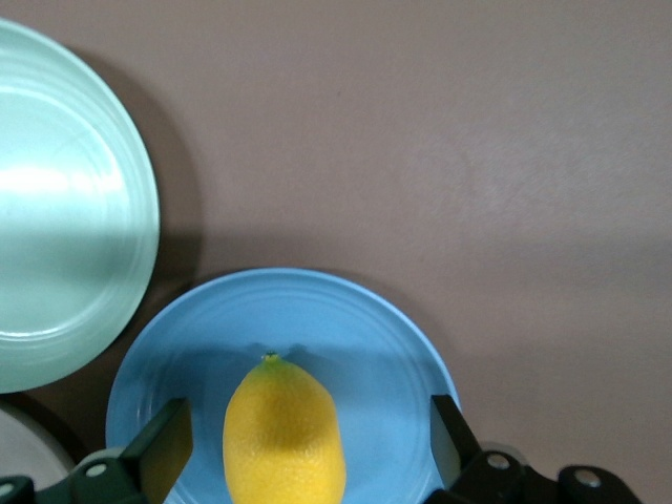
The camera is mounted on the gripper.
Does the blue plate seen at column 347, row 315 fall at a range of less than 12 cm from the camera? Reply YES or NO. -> NO
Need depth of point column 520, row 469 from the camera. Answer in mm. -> around 101 mm
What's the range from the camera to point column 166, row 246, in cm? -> around 23.7 cm
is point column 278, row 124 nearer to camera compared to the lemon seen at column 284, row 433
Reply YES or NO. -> NO
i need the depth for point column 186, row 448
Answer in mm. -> around 145 mm
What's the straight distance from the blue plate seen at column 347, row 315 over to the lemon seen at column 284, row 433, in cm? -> around 6.9 cm
